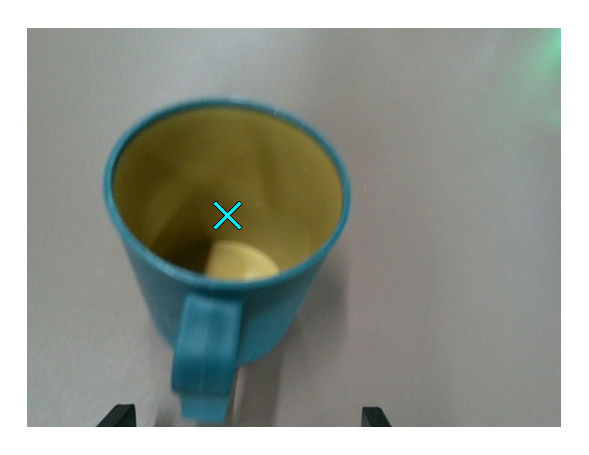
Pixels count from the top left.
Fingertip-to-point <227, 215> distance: 0.100 m.
